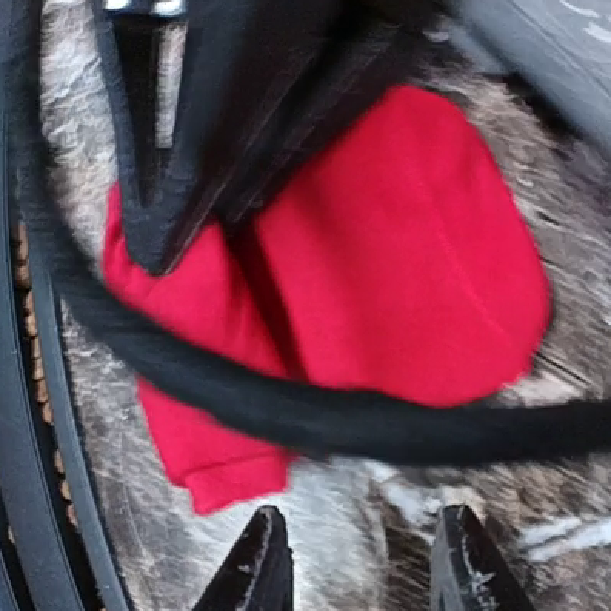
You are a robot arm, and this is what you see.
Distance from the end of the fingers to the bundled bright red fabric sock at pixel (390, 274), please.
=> About 2.7 inches.
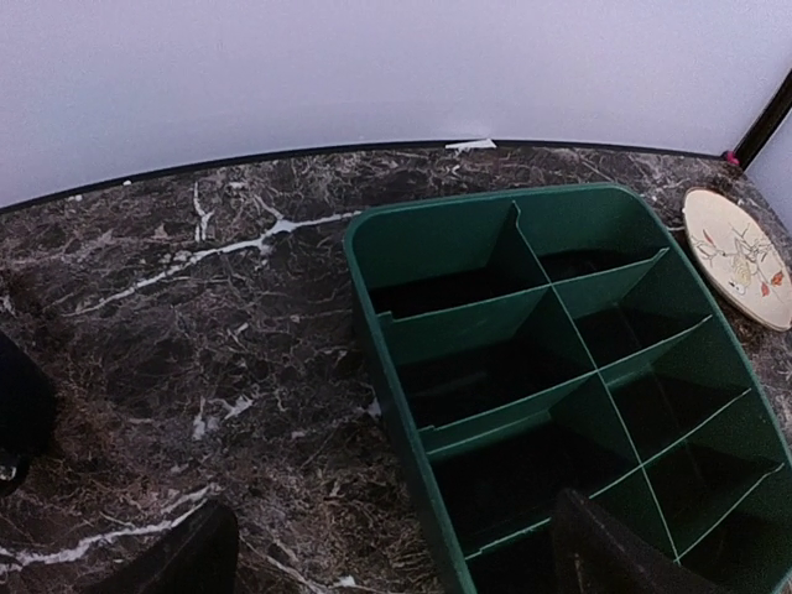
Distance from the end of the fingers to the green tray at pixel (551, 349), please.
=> About 7.7 inches.
